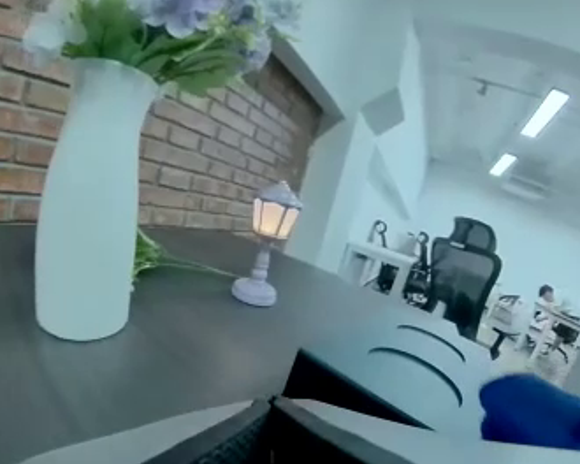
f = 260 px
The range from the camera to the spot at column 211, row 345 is 251 mm.
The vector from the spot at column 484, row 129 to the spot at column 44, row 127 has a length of 5050 mm.
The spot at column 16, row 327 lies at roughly 155 mm from the camera.
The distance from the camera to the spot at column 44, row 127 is 395 mm.
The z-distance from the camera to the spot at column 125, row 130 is 188 mm.
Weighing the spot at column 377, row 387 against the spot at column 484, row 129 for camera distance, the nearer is the spot at column 377, row 387.
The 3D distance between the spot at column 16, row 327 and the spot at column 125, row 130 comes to 202 mm.
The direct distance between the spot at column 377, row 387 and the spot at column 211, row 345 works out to 173 mm.
